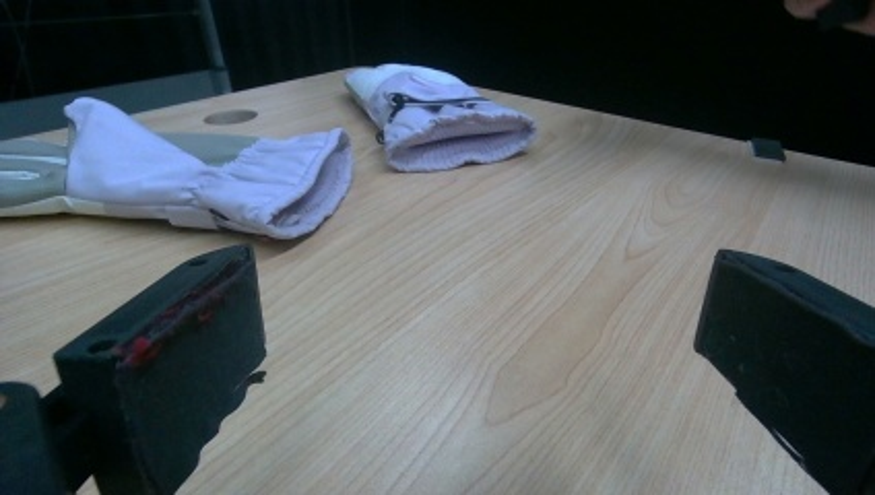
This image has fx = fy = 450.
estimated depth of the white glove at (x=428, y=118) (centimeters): 32
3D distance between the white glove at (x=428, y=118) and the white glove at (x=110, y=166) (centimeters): 20
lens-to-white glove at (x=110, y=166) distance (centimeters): 25
